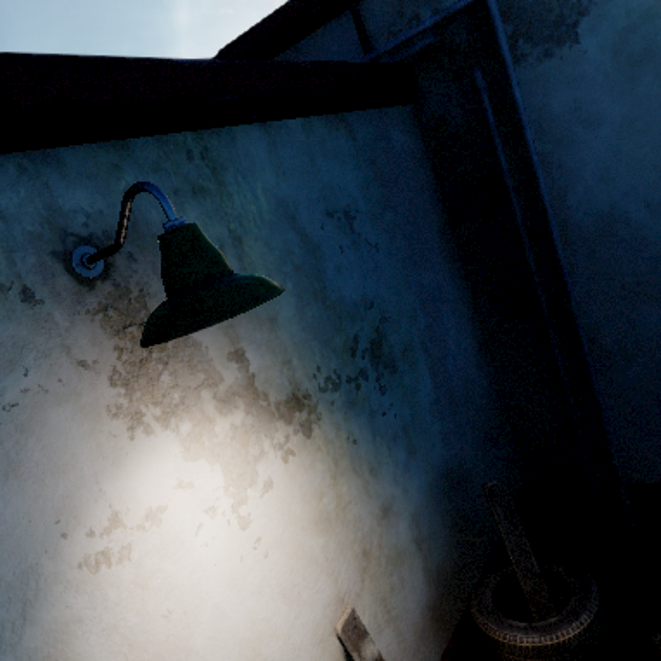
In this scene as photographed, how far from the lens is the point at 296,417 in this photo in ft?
8.57

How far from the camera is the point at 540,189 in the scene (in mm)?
3776

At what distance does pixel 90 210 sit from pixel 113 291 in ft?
0.97

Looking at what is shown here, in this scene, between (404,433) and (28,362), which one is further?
(404,433)

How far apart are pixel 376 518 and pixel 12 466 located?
6.25 ft

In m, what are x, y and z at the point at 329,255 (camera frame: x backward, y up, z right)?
(-3.04, 0.40, -0.01)

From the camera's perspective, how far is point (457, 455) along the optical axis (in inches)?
150

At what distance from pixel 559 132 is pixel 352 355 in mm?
2105

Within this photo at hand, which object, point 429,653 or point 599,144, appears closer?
point 429,653

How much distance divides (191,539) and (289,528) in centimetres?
54

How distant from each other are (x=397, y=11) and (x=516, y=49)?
905mm

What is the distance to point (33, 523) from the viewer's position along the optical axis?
5.35 ft

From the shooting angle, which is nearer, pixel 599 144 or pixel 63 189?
pixel 63 189

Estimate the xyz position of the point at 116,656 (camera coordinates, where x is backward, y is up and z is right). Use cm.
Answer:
(-175, -107, -70)

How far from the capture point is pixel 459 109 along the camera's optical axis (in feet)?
13.1

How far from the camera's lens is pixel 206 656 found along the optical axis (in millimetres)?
2013

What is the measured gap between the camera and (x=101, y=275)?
6.39 ft

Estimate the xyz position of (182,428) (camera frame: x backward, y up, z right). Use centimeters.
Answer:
(-210, -38, -57)

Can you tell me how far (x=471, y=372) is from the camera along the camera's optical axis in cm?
420

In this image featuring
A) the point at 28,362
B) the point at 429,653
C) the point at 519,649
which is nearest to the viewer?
the point at 28,362

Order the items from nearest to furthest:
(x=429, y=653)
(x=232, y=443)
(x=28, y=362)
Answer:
1. (x=28, y=362)
2. (x=232, y=443)
3. (x=429, y=653)

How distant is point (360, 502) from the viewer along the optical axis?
2888 millimetres

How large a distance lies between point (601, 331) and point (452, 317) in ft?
3.45
